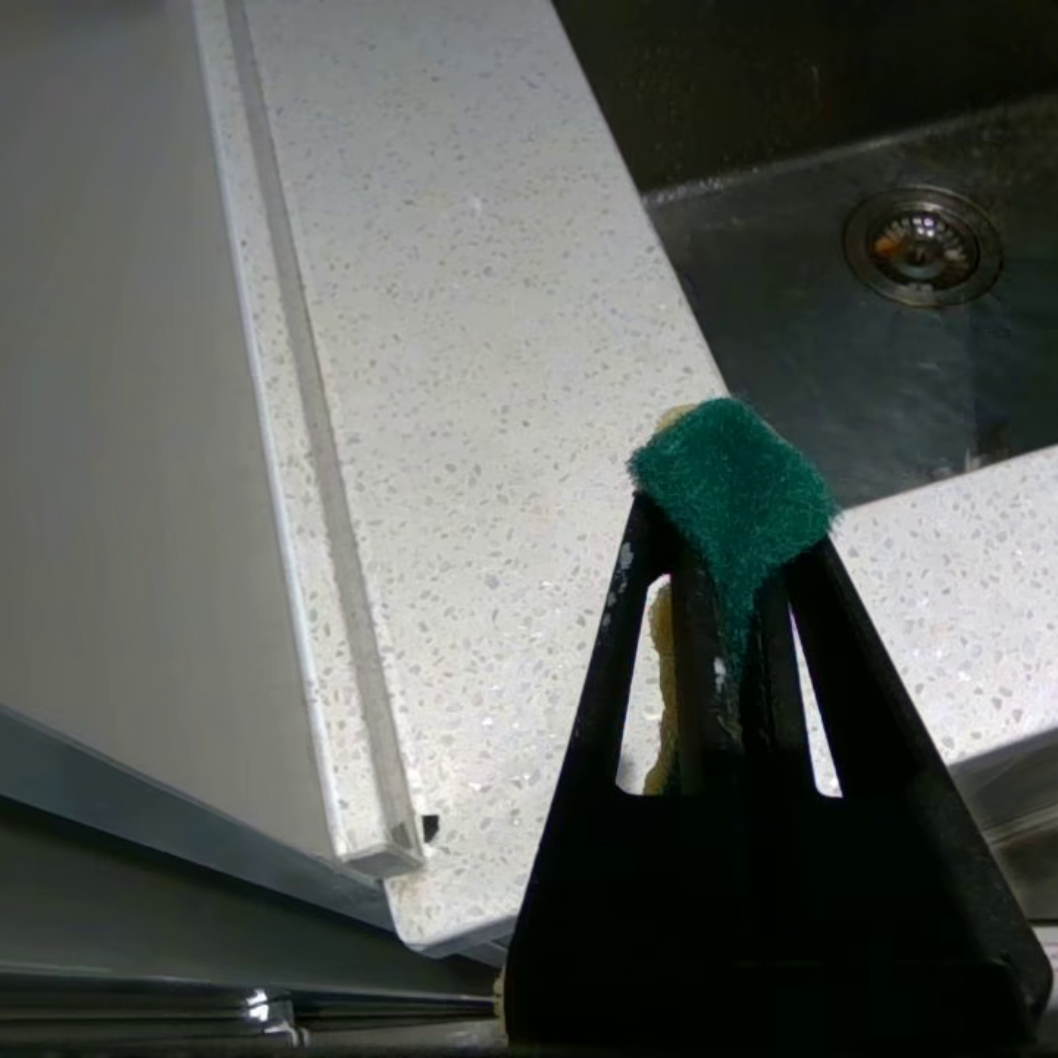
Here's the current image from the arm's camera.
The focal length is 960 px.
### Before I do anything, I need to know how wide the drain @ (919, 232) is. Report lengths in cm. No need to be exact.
Close to 12 cm.

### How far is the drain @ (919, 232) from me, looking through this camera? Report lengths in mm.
It's about 722 mm away.

